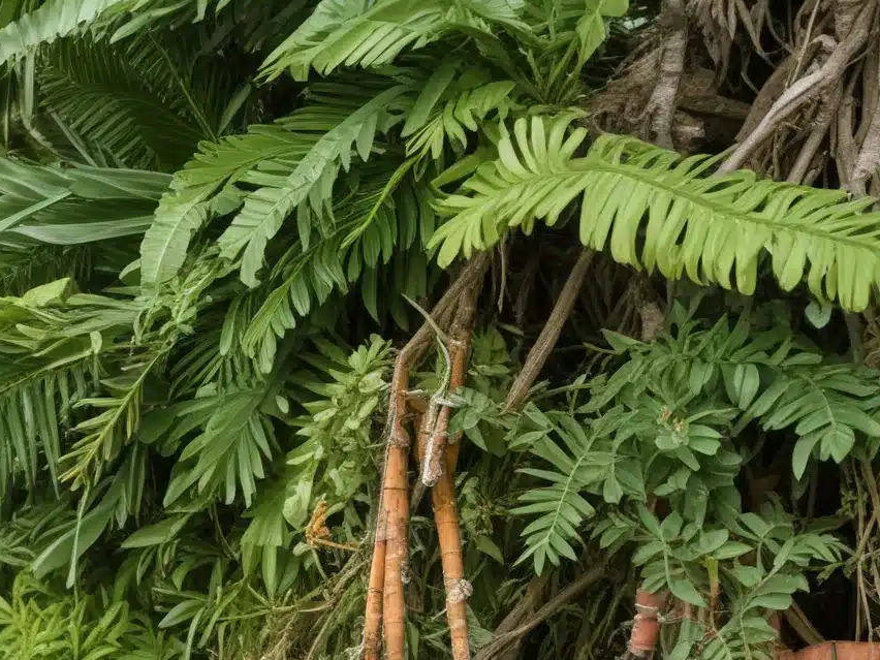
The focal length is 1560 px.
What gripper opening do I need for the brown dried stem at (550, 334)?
0.03 m.
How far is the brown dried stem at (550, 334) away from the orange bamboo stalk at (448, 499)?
0.34 m.
